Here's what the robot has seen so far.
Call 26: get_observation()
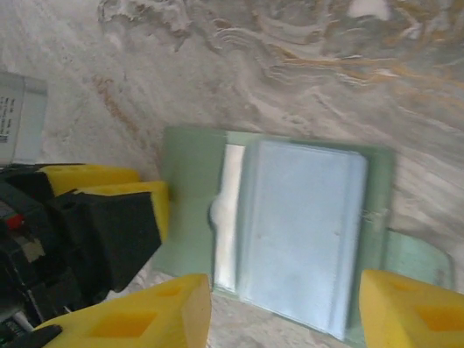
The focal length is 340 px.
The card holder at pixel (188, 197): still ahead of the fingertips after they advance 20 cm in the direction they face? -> nope
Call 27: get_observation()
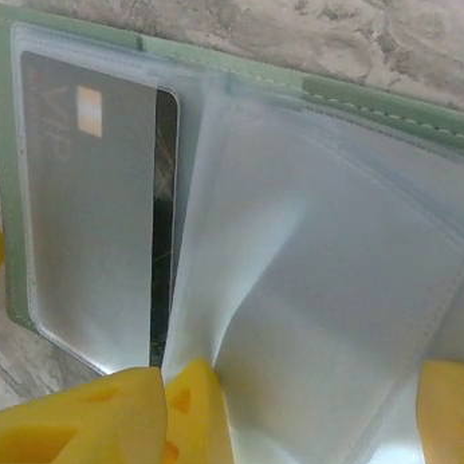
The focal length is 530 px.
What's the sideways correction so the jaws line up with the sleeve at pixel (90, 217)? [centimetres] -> 5.6 to the left
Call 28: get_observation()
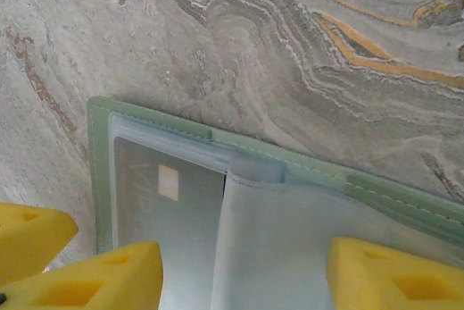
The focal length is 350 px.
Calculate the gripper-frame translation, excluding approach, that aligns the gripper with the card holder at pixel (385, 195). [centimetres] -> 3.4 to the right and 1.9 up
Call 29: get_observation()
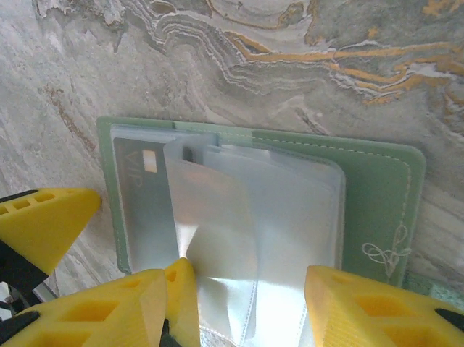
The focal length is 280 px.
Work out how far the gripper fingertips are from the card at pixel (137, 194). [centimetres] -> 8.2
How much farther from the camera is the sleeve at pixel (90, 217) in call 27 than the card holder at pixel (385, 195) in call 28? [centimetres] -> 6.1
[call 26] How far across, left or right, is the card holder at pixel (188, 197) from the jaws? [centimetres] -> 6.4 to the left
